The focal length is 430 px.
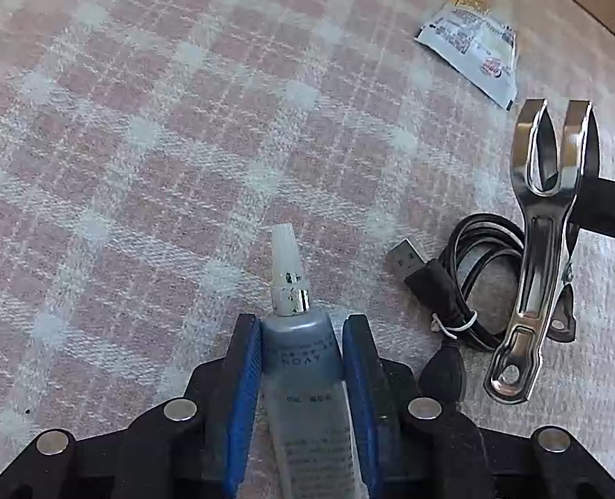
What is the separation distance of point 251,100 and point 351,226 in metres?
0.059

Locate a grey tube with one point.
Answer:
(308, 397)

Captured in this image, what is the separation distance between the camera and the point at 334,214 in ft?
0.496

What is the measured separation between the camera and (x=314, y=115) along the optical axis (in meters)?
0.156

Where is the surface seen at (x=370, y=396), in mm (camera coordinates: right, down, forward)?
(13, 30, 84)

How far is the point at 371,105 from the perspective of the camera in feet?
0.537

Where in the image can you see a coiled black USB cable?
(479, 280)

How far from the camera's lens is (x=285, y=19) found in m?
0.160

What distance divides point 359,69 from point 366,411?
0.137 m

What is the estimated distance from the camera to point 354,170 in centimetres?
15.6

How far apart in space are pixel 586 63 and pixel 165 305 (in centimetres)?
28.4

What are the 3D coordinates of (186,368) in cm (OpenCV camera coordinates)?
(-3.8, 3.8, 12.9)

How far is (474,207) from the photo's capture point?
16.9 centimetres

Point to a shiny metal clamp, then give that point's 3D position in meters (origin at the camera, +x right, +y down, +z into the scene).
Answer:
[540, 243], at (0.073, 0.000, 0.120)

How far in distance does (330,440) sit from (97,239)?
95 mm

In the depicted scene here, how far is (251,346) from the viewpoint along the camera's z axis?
101 mm

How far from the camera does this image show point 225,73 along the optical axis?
14.9cm

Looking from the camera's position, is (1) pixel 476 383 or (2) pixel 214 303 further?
(1) pixel 476 383

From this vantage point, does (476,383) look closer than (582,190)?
No
